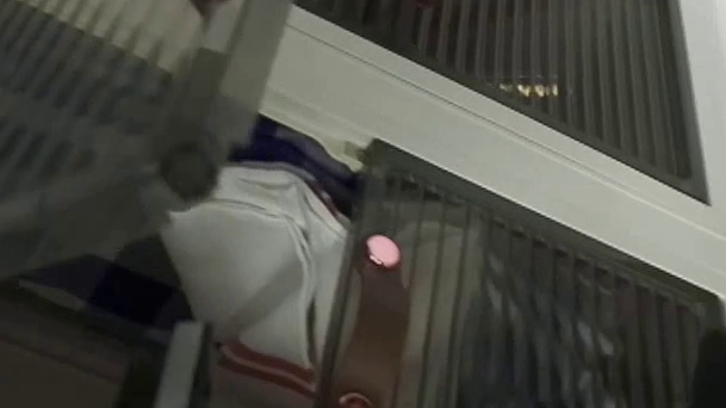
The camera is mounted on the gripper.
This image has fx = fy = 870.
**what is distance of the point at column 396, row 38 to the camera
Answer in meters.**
Roughly 0.452 m from the viewpoint.

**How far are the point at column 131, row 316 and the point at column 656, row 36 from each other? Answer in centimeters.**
Somewhere around 37.4 cm.

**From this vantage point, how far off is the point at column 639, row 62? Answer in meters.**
The point at column 639, row 62 sits about 0.549 m away.

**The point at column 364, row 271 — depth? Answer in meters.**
It's roughly 0.357 m from the lens.

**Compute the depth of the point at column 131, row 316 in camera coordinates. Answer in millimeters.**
Close to 534 mm.

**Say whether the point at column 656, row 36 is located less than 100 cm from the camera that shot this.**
Yes.

